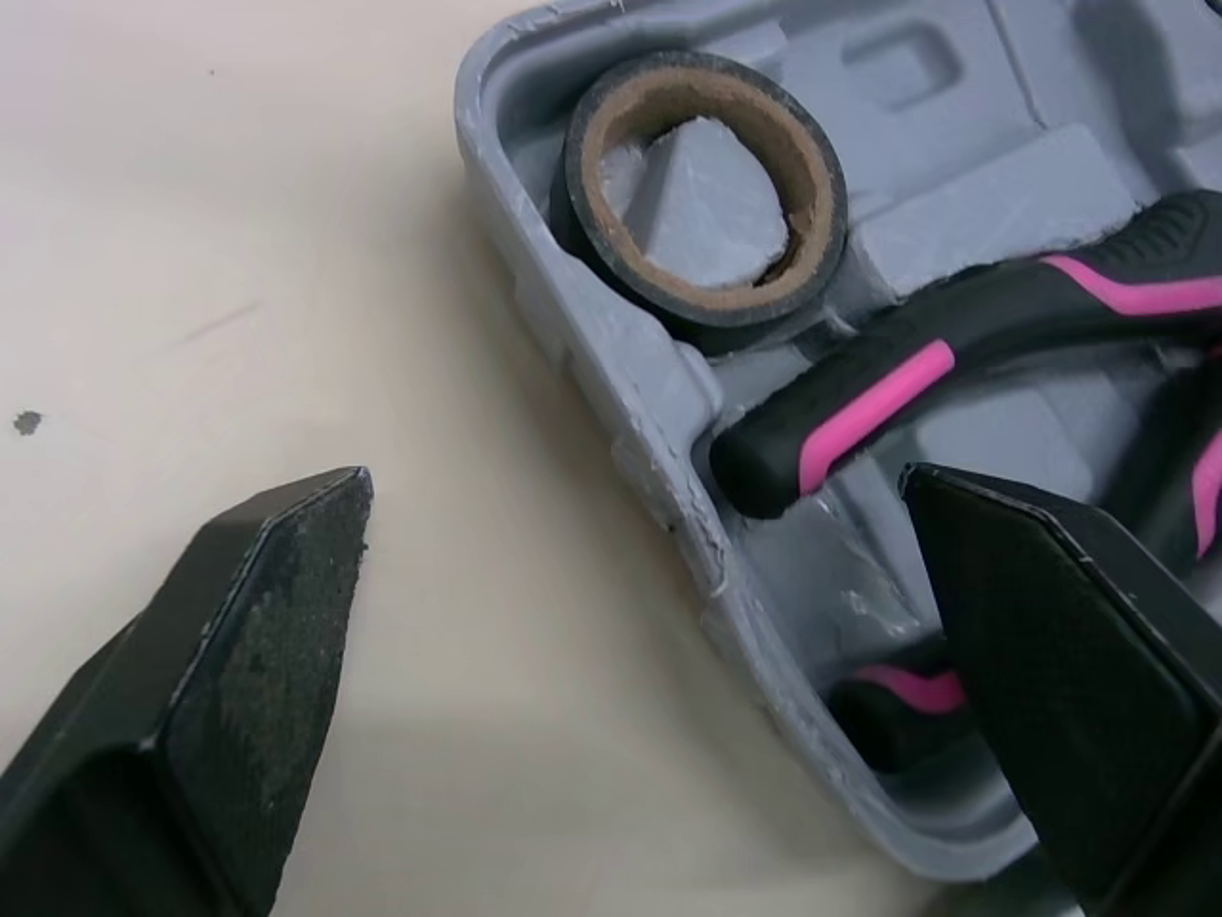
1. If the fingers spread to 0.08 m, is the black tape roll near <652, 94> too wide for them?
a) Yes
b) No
b
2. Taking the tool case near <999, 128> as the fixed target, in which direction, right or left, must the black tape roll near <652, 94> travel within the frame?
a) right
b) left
a
